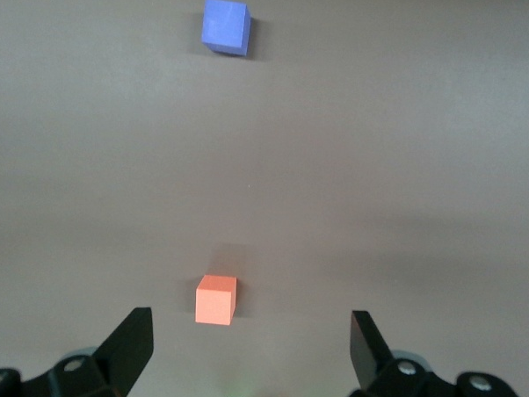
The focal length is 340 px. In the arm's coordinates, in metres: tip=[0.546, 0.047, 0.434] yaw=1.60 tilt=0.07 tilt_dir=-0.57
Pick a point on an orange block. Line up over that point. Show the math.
Orange block: at (215, 301)
Going straight down, the gripper lands at: (278, 183)
Offset right in the image ≈ -0.108 m
Offset up in the image ≈ -0.195 m
Image right, in the arm's axes = (cos(yaw), sin(yaw)) = (cos(1.60), sin(1.60)) = (-0.029, 1.000)
Image up, in the arm's axes = (-sin(yaw), cos(yaw)) = (-1.000, -0.029)
Move = offset right × image right + offset up × image up = -0.108 × (-0.029, 1.000) + (-0.195) × (-1.000, -0.029) = (0.198, -0.102) m
Goal = tip + move = (0.546, 0.047) + (0.198, -0.102) = (0.744, -0.055) m
Distance to move = √(0.198² + (-0.102)²) = 0.223 m
Lined up already (within 0.02 m)? 0.223 ≥ 0.02, so no
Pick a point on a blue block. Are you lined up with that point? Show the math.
Blue block: at (227, 19)
Going straight down, the gripper lands at: (278, 183)
Offset right in the image ≈ -0.070 m
Offset up in the image ≈ 0.248 m
Image right, in the arm's axes = (cos(yaw), sin(yaw)) = (cos(1.60), sin(1.60)) = (-0.029, 1.000)
Image up, in the arm's axes = (-sin(yaw), cos(yaw)) = (-1.000, -0.029)
Move = offset right × image right + offset up × image up = -0.070 × (-0.029, 1.000) + 0.248 × (-1.000, -0.029) = (-0.246, -0.077) m
Goal = tip + move = (0.546, 0.047) + (-0.246, -0.077) = (0.300, -0.030) m
Distance to move = √((-0.246)² + (-0.077)²) = 0.258 m
Lined up (within 0.02 m)? 0.258 ≥ 0.02, so no
